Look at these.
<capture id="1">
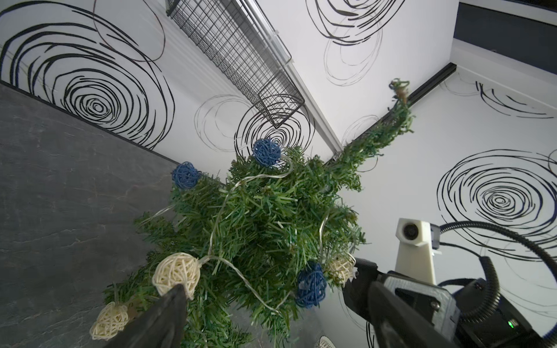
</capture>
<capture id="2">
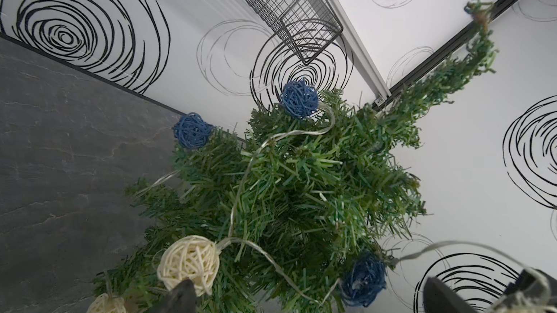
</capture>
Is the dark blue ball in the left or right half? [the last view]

Right

